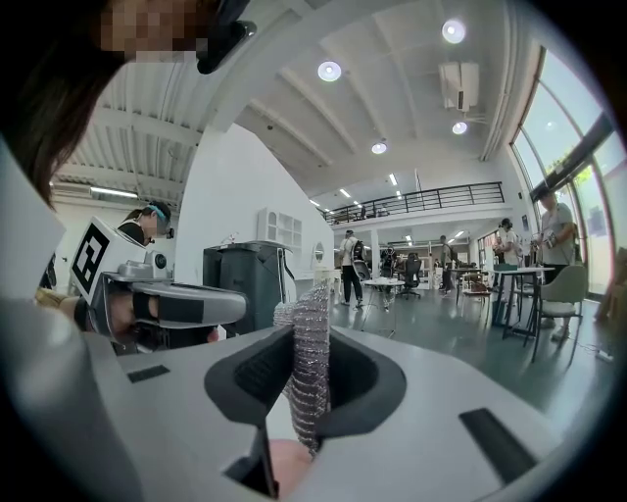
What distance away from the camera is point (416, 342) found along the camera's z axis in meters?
1.263

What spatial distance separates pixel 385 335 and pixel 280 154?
21.881 ft

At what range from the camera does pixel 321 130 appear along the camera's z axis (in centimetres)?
450.6

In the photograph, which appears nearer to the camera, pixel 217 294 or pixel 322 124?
pixel 217 294

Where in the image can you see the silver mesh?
[313,377]

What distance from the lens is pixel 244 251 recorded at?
1162mm

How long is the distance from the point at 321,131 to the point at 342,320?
6.020 m

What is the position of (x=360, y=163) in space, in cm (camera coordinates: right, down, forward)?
(207.8, -380.4, 546.4)

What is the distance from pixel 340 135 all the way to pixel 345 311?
585.7 centimetres

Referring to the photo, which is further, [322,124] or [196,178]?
[322,124]

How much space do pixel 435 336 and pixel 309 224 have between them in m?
3.345

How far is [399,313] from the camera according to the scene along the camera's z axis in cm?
227.5

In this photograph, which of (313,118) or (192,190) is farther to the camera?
(313,118)

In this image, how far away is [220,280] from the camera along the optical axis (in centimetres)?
127.7

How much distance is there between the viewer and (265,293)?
1.184m

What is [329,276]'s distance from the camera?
12.189 feet

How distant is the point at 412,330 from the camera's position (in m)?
1.551

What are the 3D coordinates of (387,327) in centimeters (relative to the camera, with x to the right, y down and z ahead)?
(103.5, 99.5, 173.8)
